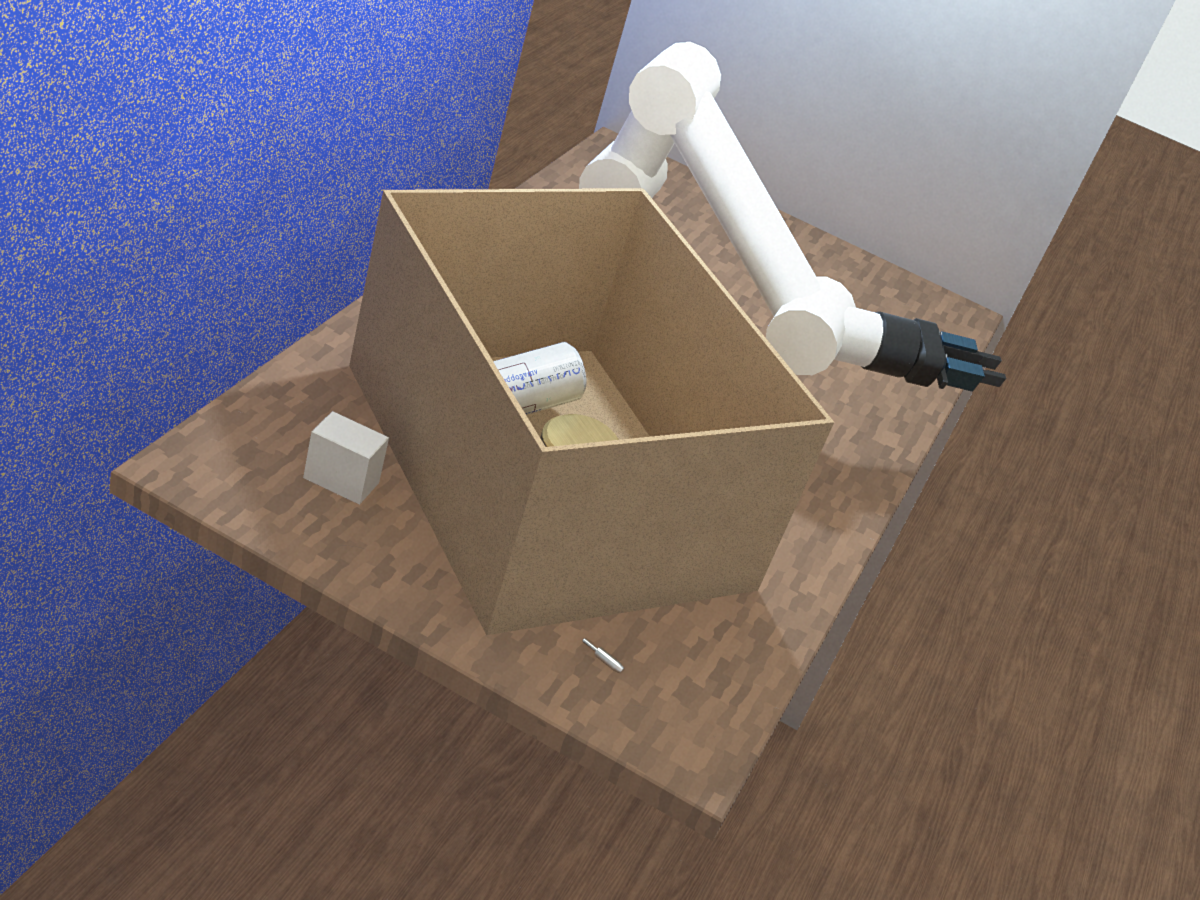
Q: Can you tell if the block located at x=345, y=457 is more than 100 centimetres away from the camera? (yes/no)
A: yes
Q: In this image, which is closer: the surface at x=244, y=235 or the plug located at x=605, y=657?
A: the plug located at x=605, y=657
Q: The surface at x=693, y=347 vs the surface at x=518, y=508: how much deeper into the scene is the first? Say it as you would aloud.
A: twenty-eight centimetres
